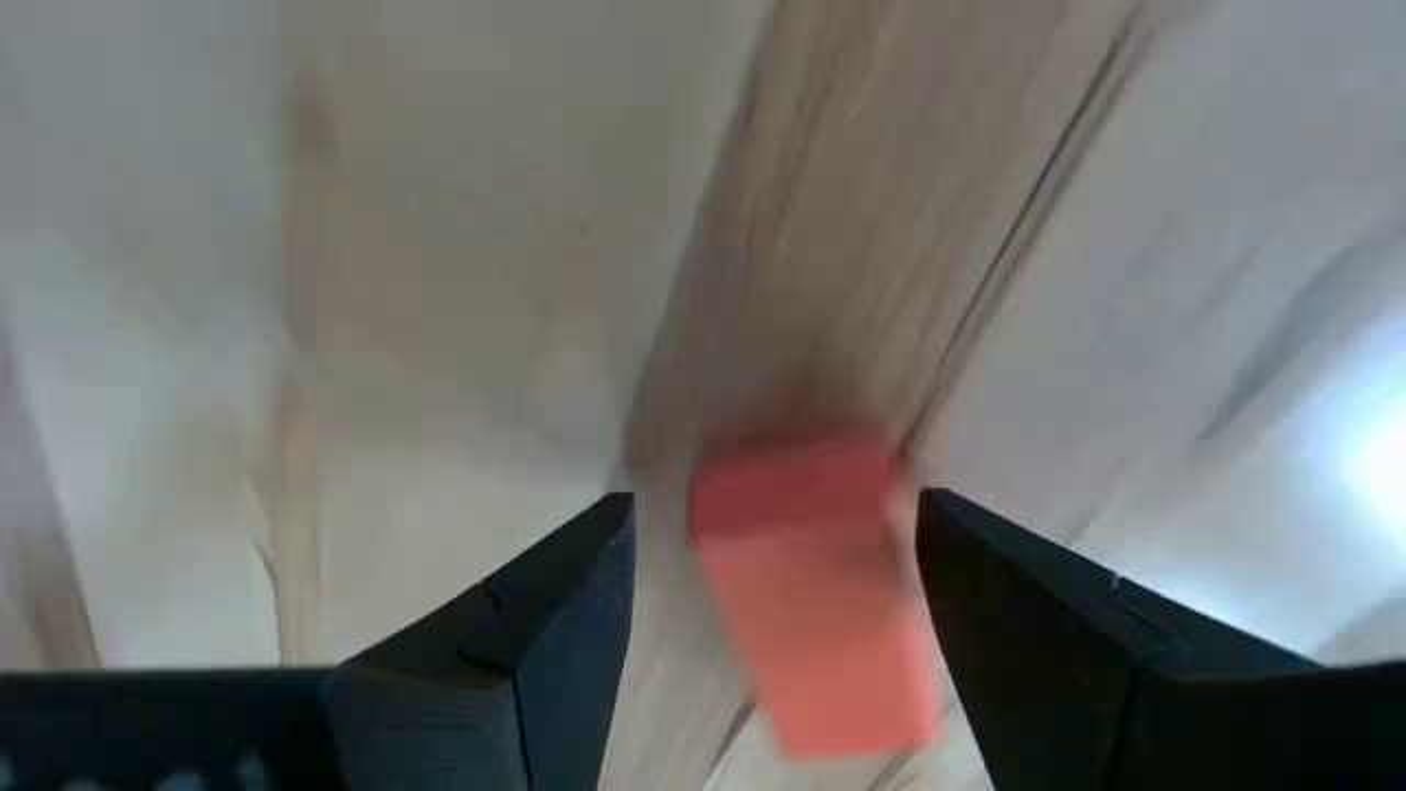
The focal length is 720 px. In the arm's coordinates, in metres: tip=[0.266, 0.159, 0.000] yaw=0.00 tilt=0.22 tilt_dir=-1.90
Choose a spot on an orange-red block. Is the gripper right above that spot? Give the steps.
Orange-red block: pixel (809, 589)
Going straight down, the gripper lands at: (786, 518)
Offset right in the picture ≈ 0.003 m
Offset up in the picture ≈ -0.006 m
Picture right, in the arm's axes = (cos(yaw), sin(yaw)) = (cos(0.00), sin(0.00)) = (1.000, 0.000)
Picture up, in the arm's axes = (-sin(yaw), cos(yaw)) = (0.000, 1.000)
Move = offset right × picture right + offset up × picture up = 0.003 × (1.000, 0.000) + (-0.006) × (0.000, 1.000) = (0.003, -0.006) m
Goal = tip + move = (0.266, 0.159) + (0.003, -0.006) = (0.269, 0.153) m
Distance to move = √(0.003² + (-0.006)²) = 0.007 m
Lined up (within 0.02 m)? 0.007 < 0.02, so yes
